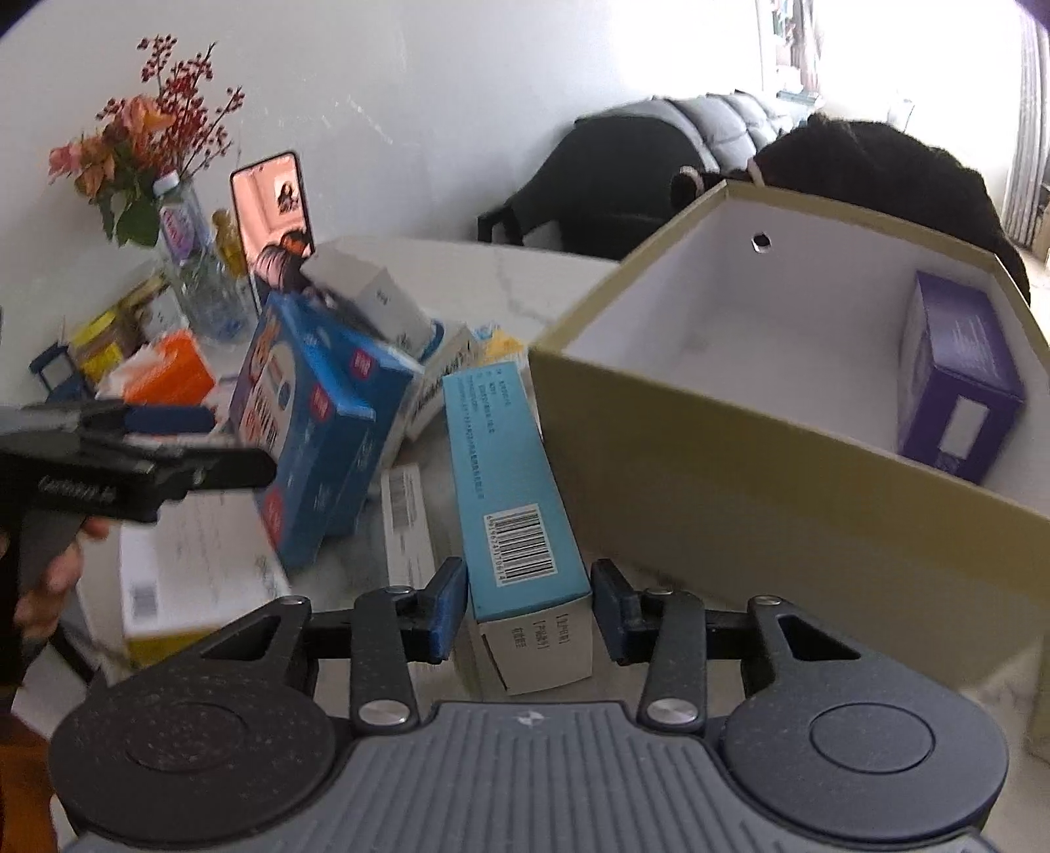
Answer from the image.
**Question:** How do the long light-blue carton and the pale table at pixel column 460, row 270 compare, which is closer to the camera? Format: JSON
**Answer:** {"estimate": "long light-blue carton"}

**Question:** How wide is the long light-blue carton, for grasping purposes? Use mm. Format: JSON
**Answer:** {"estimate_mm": 33}

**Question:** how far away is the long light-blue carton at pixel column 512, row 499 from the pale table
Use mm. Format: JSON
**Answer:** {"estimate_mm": 456}

